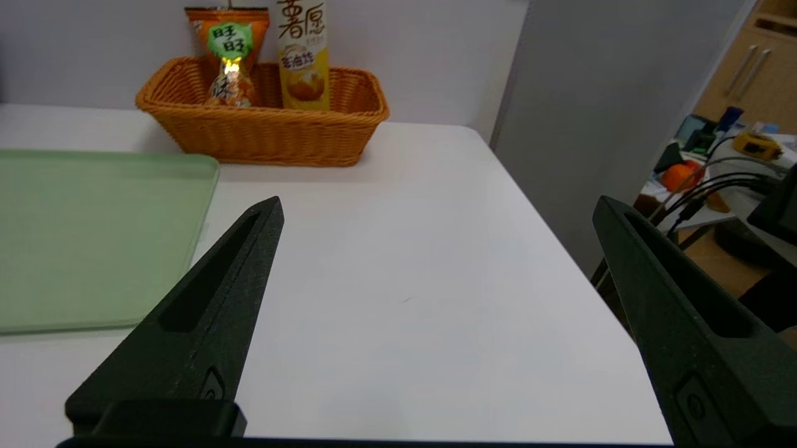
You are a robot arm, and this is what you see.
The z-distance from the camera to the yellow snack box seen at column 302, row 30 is 47.2 cm.
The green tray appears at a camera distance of 37.8 cm.
